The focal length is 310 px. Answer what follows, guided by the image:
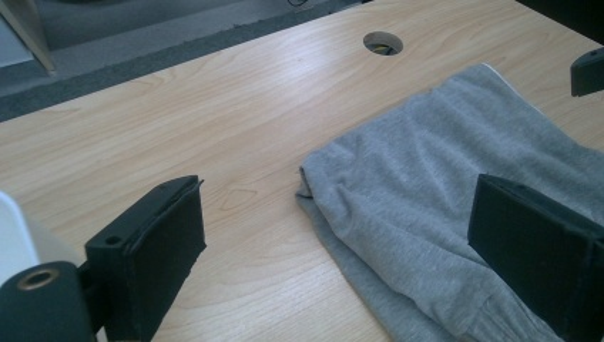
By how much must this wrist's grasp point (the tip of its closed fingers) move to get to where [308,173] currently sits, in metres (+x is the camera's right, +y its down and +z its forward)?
(-0.006, -0.006, 0.103)

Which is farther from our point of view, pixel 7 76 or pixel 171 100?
pixel 7 76

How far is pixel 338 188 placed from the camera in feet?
0.737

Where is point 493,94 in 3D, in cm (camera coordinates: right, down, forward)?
(15.5, -6.2, 25.0)

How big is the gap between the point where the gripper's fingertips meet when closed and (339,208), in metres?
0.103

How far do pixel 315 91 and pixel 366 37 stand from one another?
129mm

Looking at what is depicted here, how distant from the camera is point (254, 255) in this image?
223mm

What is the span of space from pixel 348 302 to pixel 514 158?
0.508ft

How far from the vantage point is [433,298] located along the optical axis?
0.177 meters

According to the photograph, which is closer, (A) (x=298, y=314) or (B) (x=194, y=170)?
(A) (x=298, y=314)

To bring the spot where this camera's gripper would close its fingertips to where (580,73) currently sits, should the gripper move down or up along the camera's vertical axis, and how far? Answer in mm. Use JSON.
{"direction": "up", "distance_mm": 63}

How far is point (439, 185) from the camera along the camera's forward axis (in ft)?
0.729

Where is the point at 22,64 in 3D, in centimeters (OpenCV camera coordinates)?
(-103.1, -38.9, 112.7)

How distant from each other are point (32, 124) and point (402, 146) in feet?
1.080

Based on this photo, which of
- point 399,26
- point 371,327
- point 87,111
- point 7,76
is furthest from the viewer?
point 7,76

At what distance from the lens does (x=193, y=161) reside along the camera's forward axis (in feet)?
0.877

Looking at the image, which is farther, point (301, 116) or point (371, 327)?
point (301, 116)

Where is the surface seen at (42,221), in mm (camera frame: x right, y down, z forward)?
(-196, 38, 230)

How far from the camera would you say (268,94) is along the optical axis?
31.9 centimetres

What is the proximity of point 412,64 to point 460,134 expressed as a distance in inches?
5.99

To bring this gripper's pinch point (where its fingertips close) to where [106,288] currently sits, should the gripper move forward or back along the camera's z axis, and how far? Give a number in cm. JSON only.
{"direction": "back", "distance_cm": 5.1}

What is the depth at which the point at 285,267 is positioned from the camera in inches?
8.65

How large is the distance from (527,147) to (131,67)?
1369 mm

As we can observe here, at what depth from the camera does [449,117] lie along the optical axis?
9.69 inches

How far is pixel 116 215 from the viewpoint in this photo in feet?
0.774

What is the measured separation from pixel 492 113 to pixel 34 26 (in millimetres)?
1656

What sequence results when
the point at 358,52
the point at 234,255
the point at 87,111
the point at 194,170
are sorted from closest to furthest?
the point at 234,255
the point at 194,170
the point at 87,111
the point at 358,52
